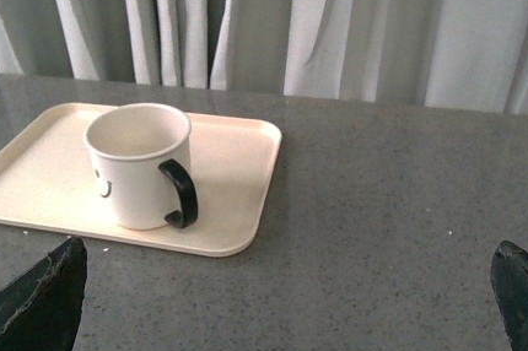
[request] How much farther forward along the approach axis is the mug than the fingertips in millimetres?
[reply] 347 mm
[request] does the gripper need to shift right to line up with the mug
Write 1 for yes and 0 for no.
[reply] 0
